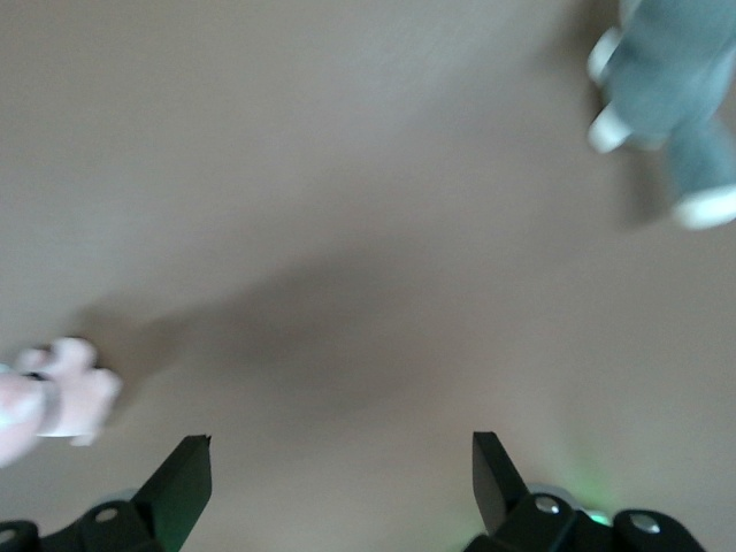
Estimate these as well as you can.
Which object, the point at 602,47 or the point at 196,454, has more distance to the camera?
Answer:
The point at 602,47.
Work out how far the point at 240,156 is from the camera's viewpoint.
Answer:
503 millimeters.
Tell me how far into the scene the point at 28,466 sits, measured from the camera.
Answer:
646 millimeters.
Could you estimate how far the point at 682,270 is from the camera?
Answer:
547 millimeters.
Could you check if the point at 45,185 is closer to the camera than 1100 millimeters? True or false?
Answer:
True.
